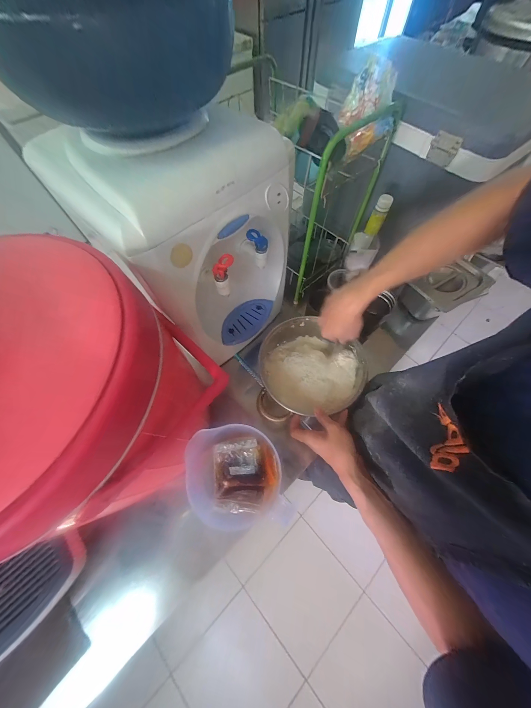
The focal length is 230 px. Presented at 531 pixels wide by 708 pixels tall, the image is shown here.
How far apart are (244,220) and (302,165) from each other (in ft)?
0.70

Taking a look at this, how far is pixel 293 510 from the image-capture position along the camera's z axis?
1.23 metres

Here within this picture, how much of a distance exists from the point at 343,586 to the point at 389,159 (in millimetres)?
2076

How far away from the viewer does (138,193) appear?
26.5 centimetres

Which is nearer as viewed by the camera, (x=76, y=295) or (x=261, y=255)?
(x=76, y=295)

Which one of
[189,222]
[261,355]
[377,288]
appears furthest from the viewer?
[261,355]

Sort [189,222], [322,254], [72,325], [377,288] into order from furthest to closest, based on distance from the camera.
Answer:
[322,254]
[377,288]
[189,222]
[72,325]

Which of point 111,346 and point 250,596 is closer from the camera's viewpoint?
point 111,346

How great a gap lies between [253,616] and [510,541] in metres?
1.52

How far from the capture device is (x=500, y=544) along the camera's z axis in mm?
159

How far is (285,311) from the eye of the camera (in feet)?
2.44

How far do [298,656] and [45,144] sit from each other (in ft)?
6.30

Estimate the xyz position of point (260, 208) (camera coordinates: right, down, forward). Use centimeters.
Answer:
(-0.7, -23.5, 36.7)

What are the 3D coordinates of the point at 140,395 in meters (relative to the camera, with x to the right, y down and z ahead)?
(-0.138, 0.046, 0.250)

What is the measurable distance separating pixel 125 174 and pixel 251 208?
16.6 cm

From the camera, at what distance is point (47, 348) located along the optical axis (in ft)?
0.70

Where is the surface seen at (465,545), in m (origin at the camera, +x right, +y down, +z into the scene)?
(0.163, 0.156, 0.185)

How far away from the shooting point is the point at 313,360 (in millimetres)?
563

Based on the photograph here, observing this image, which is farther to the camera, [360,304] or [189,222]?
[360,304]

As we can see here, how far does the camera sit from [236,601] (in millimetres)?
1124

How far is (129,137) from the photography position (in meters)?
0.28

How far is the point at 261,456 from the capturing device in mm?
429

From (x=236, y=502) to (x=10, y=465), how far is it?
0.992 feet
